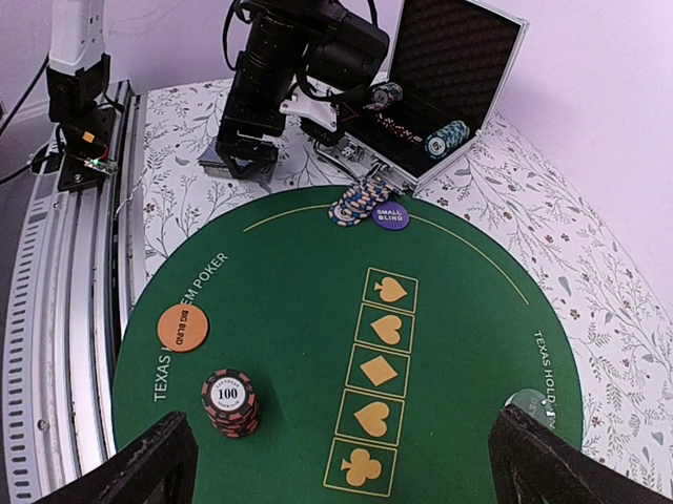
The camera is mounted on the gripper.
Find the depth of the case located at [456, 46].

The case located at [456, 46] is at a depth of 47.2 centimetres.

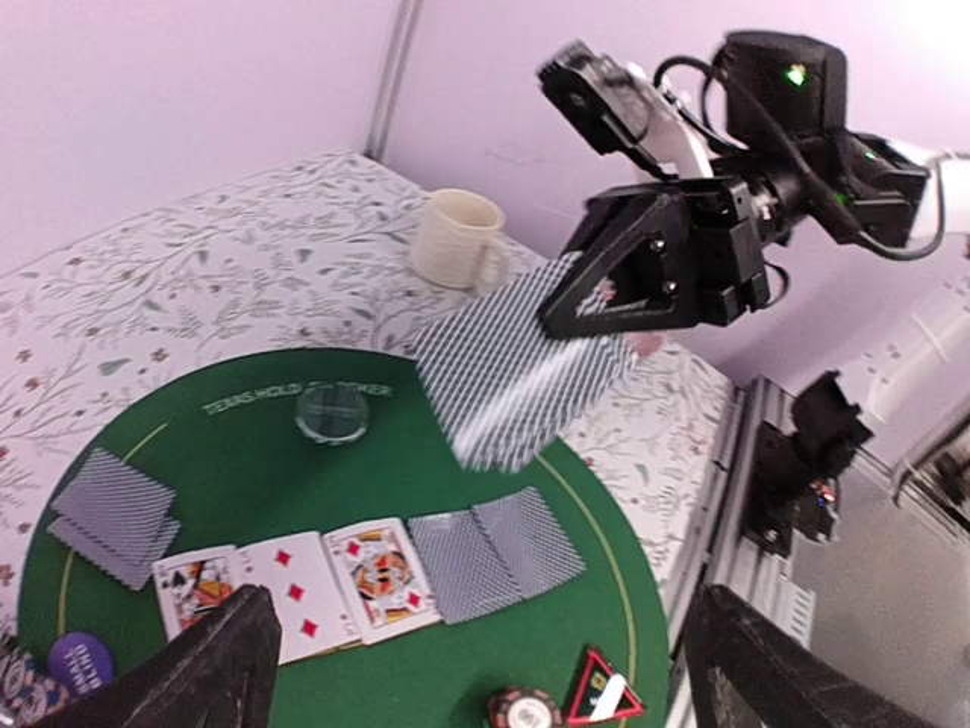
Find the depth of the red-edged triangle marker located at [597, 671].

The red-edged triangle marker located at [597, 671] is at a depth of 31.8 centimetres.

